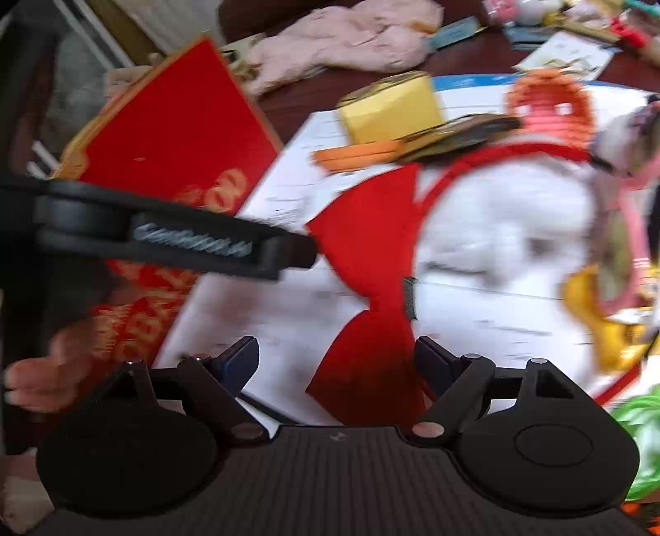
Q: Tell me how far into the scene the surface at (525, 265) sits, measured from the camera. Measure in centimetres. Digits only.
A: 19.1
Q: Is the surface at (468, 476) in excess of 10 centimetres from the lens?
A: No
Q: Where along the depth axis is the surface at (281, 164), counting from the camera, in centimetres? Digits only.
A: 41.8
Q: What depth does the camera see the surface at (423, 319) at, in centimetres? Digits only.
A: 21.0
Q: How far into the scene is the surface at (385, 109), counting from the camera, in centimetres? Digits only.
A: 27.3
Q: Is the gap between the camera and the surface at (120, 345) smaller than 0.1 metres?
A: No
